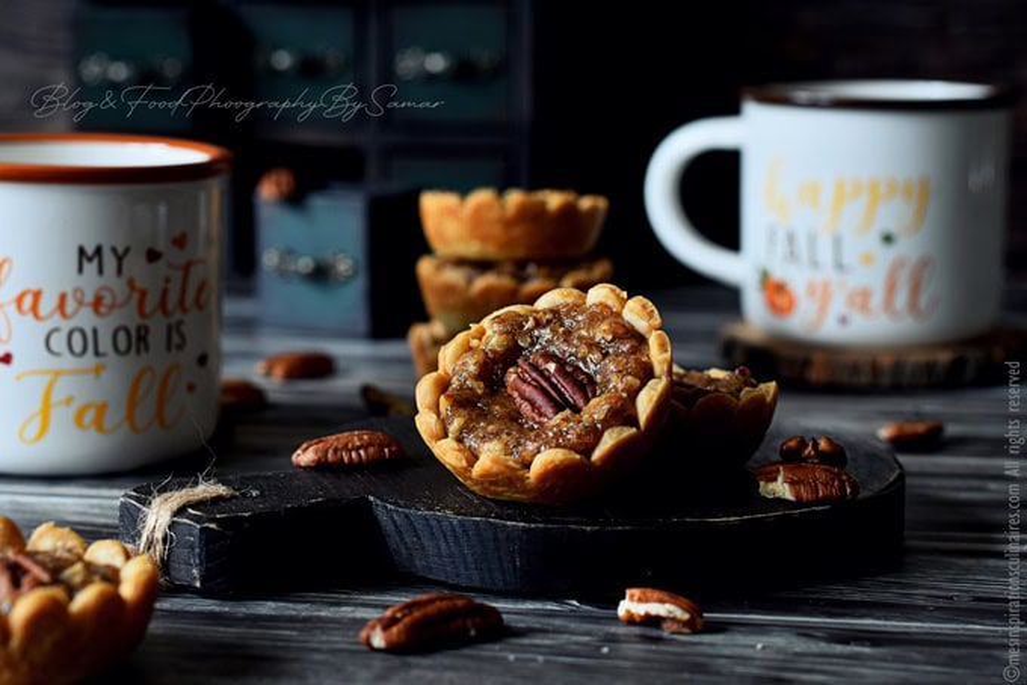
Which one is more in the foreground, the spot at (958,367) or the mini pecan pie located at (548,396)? The mini pecan pie located at (548,396).
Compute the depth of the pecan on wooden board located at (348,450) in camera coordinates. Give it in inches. 24.8 in.
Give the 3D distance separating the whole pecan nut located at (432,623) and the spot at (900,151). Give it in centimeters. 30.7 cm.
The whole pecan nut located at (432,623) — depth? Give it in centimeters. 55.3 cm.
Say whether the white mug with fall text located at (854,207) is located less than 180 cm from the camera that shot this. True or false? True.
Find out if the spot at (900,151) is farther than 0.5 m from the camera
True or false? True.
